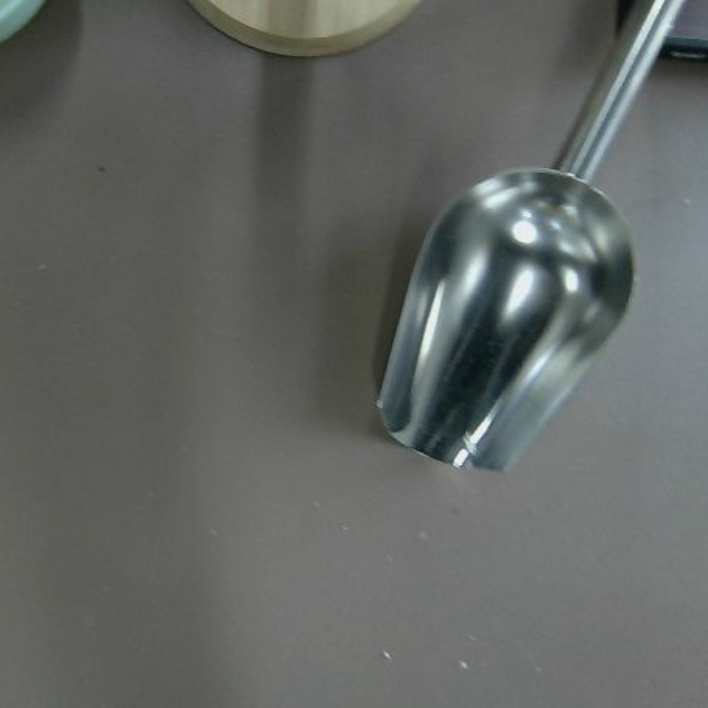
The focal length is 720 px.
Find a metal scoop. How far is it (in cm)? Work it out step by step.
Pixel: (518, 288)
Endpoints: (487, 178), (632, 278)
Size in the image = sqrt((632 - 487)^2 + (278 - 178)^2) = 176 px
Physical size: about 8.1 cm
Distance from the camera = focal length * physical size / size in the image = 720 * 8.1 / 176 = 33.1 cm
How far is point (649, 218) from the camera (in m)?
0.373
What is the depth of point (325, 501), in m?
0.368
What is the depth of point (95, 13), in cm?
36.6
